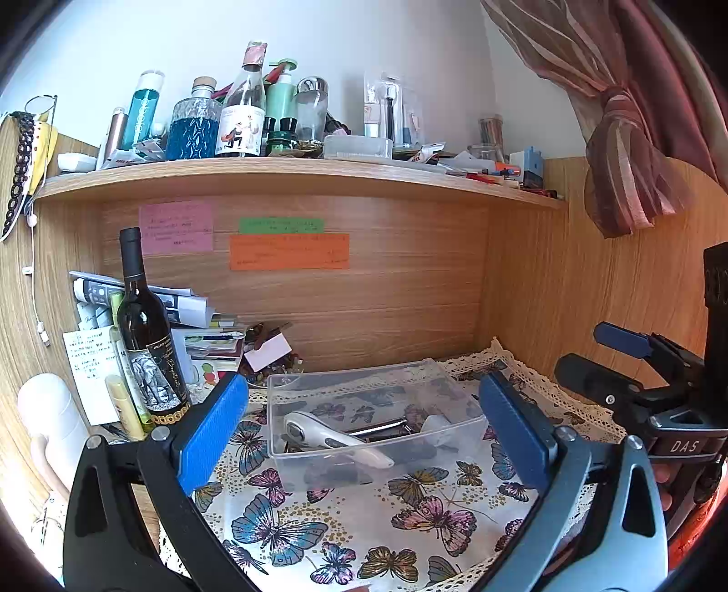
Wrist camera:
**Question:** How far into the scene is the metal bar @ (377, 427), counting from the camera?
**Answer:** ~36 cm.

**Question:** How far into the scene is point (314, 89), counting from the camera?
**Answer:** ~30 cm.

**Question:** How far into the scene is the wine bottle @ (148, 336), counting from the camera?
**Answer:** ~24 cm.

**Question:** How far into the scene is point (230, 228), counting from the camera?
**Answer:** ~41 cm.

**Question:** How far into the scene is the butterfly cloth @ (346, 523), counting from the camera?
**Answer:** ~22 cm.

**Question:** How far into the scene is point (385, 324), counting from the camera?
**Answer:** ~55 cm.

